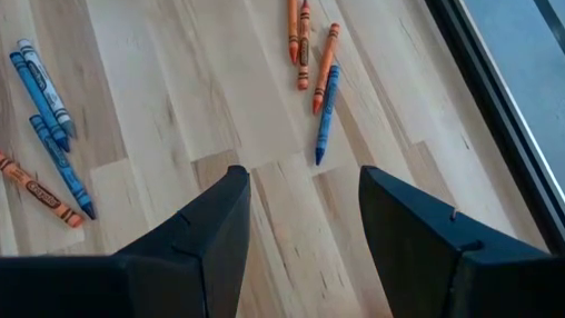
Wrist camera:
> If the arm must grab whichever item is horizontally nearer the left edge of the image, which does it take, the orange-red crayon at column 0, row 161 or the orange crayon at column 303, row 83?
the orange-red crayon
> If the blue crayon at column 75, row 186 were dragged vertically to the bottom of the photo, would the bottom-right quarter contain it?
no
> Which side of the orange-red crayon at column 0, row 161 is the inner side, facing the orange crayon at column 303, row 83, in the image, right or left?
right
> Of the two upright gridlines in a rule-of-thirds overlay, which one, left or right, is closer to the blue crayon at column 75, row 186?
left
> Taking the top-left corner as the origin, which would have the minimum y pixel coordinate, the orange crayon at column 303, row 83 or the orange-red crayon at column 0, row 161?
the orange crayon
